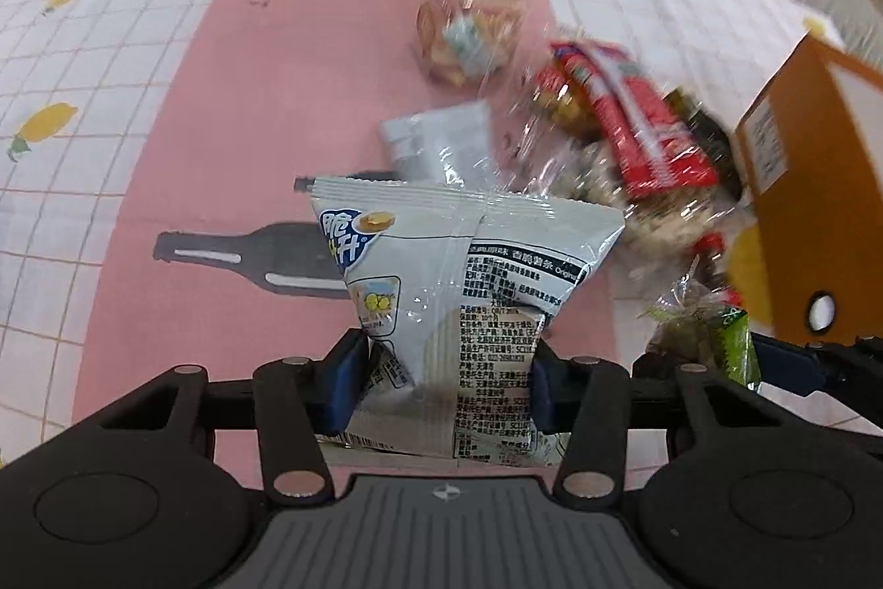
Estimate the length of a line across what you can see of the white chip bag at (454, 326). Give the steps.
Real span ≈ 7.6 cm
Edges: (441, 456), (469, 190)
Span in the image = √((469 - 441)² + (456 - 190)²) = 267 px
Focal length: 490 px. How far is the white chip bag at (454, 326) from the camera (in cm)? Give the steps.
Distance = focal length · real span / span in the image = 490 · 7.6 / 267 = 13.9 cm
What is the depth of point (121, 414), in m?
0.071
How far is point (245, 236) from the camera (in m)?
0.262
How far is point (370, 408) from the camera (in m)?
0.132
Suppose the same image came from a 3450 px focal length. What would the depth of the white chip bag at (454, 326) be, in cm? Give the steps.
Distance = focal length · real span / span in the image = 3450 · 7.6 / 267 = 98.2 cm
